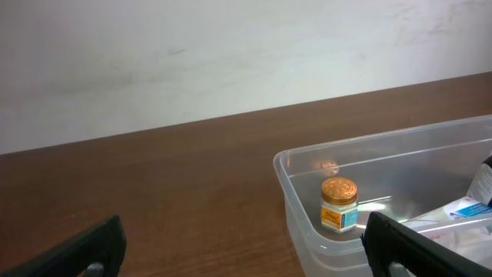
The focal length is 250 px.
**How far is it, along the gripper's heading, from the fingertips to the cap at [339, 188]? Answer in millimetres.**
Estimated 159 millimetres.

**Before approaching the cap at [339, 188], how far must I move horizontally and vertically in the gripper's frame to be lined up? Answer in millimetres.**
Move the gripper 105 millimetres right and 102 millimetres down.

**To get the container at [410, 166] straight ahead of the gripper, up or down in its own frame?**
It's down in the gripper's frame.

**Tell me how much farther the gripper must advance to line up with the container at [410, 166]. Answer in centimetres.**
Something like 19.8 centimetres.

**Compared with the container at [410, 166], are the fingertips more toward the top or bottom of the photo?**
The fingertips are nearer the bottom of the photo than the container at [410, 166].

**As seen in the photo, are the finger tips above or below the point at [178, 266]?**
The finger tips appear above the point at [178, 266] in the photo.

